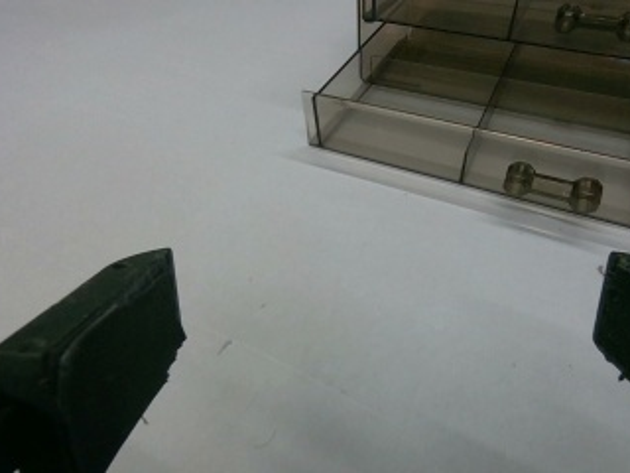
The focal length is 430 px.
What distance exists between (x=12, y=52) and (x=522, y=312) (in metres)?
0.394

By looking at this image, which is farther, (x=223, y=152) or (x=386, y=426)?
(x=223, y=152)

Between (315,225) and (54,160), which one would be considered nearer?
(315,225)

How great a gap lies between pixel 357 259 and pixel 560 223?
8.5 centimetres

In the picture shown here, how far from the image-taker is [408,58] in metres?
0.262

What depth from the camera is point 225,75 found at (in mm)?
282

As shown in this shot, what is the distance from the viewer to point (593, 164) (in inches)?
5.99

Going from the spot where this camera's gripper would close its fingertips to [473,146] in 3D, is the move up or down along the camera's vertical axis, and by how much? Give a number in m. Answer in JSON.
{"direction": "up", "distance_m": 0.046}

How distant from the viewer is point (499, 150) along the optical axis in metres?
0.169

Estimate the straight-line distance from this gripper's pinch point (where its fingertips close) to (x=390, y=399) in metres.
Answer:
0.043

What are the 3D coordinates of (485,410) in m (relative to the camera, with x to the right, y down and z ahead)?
(0.049, 0.051, 0.120)

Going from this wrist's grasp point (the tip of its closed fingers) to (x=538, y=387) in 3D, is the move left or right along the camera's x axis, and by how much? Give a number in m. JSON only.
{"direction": "right", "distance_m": 0.050}

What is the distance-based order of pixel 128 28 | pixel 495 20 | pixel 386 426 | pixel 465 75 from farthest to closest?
pixel 128 28
pixel 465 75
pixel 495 20
pixel 386 426

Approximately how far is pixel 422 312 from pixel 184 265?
0.092m

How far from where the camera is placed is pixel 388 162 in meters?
0.200

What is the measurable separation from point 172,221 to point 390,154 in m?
0.102

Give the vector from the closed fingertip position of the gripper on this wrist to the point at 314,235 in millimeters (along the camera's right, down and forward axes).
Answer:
(-18, -9, 64)

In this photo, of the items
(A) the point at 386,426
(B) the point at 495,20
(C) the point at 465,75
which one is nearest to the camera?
(A) the point at 386,426

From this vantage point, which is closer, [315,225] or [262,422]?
[262,422]

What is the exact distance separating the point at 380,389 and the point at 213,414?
0.165ft

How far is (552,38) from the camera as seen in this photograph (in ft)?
0.625

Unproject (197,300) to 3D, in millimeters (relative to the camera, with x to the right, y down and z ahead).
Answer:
(-42, 23, 158)

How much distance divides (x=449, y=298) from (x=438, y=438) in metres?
0.049

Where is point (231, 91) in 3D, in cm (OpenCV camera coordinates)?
(-5.1, -8.9, 26.7)

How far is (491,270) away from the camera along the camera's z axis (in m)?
0.154

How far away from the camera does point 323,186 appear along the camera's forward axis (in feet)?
0.645

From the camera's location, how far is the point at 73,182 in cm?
21.5
